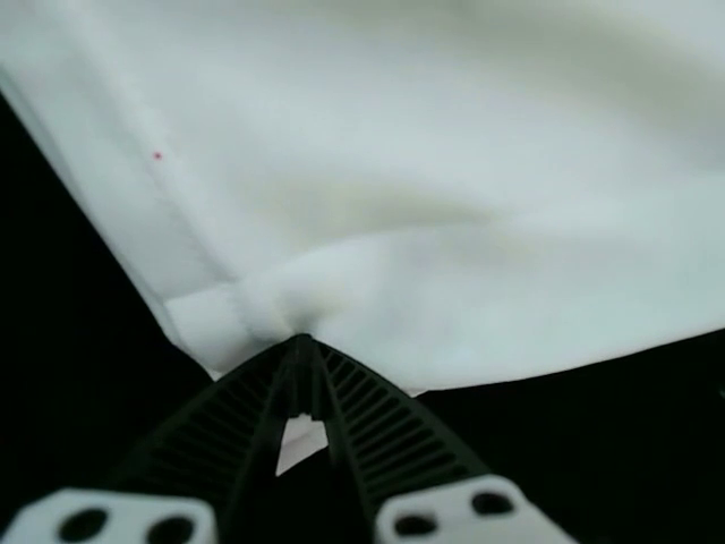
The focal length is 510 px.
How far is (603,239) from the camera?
0.139 meters

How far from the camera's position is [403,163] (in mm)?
124

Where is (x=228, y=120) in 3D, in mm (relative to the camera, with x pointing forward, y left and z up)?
(118, 28, 33)

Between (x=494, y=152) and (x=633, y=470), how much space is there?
12.0 centimetres

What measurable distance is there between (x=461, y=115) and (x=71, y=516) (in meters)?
0.110

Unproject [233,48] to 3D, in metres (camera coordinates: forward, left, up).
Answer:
(0.115, 0.026, 0.048)

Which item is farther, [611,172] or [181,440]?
[611,172]

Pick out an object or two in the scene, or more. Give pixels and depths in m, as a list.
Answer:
- white shirt [431, 193]: 0.128 m

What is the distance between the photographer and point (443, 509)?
7.9cm

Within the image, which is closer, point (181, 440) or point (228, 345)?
point (181, 440)

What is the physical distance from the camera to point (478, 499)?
0.083m

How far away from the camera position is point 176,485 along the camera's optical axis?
0.085m

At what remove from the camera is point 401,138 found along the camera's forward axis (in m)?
0.123

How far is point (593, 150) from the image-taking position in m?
0.131

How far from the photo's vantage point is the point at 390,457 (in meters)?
0.093
